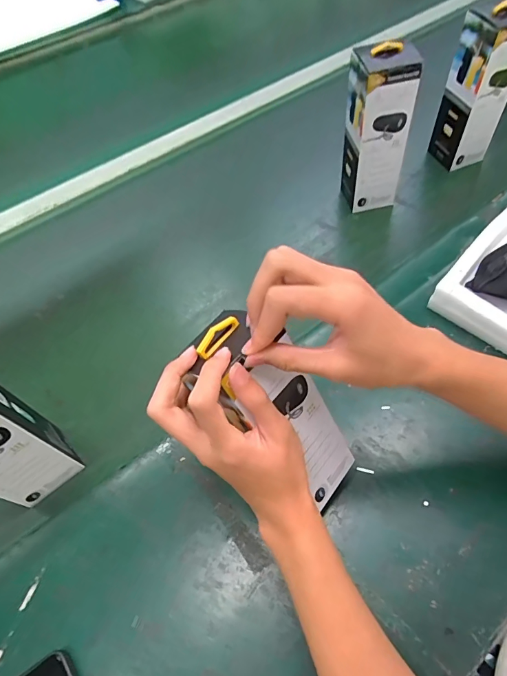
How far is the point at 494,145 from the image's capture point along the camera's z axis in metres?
0.754

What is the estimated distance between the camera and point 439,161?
786 millimetres

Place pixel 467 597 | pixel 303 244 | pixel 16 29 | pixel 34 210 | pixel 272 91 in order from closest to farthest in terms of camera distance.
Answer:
pixel 467 597
pixel 303 244
pixel 34 210
pixel 272 91
pixel 16 29

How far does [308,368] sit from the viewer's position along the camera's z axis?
0.949 feet

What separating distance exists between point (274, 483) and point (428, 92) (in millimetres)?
758

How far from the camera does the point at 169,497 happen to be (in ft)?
1.427

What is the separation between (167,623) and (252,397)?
26.8 cm

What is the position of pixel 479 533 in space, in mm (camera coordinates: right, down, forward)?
(249, 217, 384)

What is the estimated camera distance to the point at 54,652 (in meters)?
0.348

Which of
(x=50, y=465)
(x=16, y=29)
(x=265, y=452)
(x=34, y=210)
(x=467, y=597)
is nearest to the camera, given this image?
(x=265, y=452)

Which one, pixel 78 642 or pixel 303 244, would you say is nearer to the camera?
pixel 78 642

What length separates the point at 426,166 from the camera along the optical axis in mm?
783

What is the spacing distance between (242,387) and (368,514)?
0.241 metres

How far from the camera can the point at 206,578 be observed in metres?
0.382

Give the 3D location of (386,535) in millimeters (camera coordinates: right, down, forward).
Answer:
(147, 219, 391)

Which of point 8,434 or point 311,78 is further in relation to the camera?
point 311,78

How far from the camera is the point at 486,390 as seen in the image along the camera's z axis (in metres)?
0.312

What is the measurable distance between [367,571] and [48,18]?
1648 millimetres

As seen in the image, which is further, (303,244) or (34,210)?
(34,210)

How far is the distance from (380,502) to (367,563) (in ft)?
0.225

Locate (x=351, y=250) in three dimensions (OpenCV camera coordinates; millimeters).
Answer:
(164, -131, 669)

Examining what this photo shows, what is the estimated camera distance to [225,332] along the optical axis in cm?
33.4

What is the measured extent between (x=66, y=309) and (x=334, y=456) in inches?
18.64
